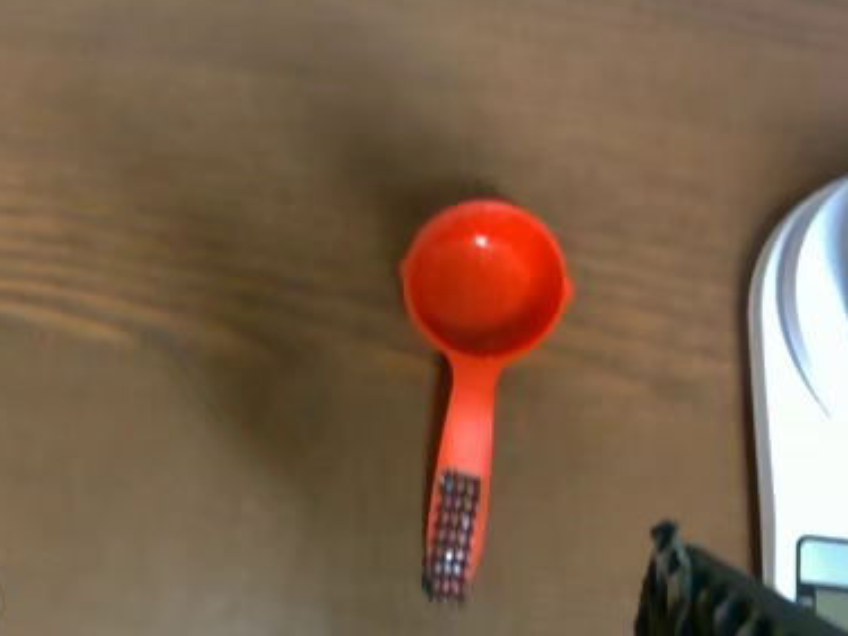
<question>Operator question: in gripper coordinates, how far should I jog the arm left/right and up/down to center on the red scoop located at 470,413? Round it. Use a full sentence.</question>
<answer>The in-plane displacement from the gripper axis to the red scoop located at 470,413 amounts to 6 cm to the right and 8 cm down.</answer>
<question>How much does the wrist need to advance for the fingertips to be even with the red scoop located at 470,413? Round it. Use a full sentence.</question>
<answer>In the pointing direction, the distance still to close between the jaws and the red scoop located at 470,413 is 17 cm.</answer>
